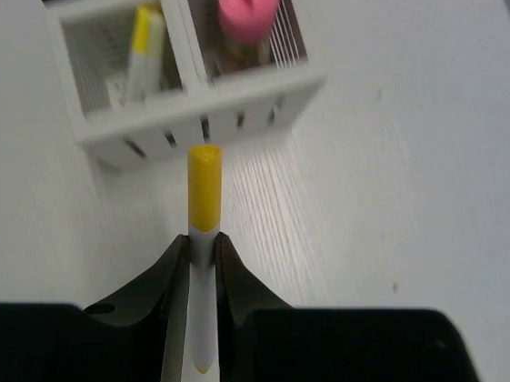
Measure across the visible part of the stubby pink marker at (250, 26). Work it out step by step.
Real size ≈ 3.6 cm
Edges: (221, 26), (272, 26)
Size in the image = 272 - 221 = 51 px
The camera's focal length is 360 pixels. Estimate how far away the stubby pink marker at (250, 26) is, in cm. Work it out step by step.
Distance from the camera = focal length · real size / size in the image = 360 · 3.6 / 51 = 25.4 cm
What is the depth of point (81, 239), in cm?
37.3
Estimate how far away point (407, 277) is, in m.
0.372
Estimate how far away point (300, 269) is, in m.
0.372
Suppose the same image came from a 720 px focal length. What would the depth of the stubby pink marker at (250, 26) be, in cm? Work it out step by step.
Distance from the camera = focal length · real size / size in the image = 720 · 3.6 / 51 = 50.8 cm
